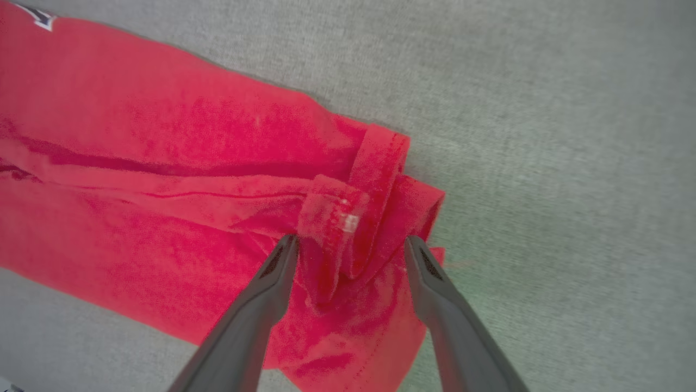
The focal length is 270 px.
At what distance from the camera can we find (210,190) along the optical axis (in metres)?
0.114

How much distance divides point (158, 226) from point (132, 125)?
49 millimetres

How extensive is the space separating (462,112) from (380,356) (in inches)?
4.51

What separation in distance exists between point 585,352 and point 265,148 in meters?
0.172

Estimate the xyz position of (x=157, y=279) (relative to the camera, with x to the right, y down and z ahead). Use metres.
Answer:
(-0.092, 0.040, 0.130)

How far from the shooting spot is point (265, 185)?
0.113 metres

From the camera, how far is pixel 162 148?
0.123 meters

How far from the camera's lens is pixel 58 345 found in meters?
0.152

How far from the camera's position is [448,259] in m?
0.121

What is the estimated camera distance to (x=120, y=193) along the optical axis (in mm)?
122

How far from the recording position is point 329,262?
10.5 cm

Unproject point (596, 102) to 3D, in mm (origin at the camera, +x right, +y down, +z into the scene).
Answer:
(116, -44, 119)

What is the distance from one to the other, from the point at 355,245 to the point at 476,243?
0.057 m

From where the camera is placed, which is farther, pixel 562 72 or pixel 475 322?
pixel 562 72

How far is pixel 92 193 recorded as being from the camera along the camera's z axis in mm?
125

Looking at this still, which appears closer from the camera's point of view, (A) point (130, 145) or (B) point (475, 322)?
(B) point (475, 322)

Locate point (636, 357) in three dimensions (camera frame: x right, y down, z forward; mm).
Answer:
(134, 74, 115)

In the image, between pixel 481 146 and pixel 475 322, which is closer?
pixel 475 322

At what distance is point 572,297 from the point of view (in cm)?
11.7

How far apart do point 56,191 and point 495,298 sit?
0.736 feet

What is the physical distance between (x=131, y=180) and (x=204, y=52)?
0.072 m
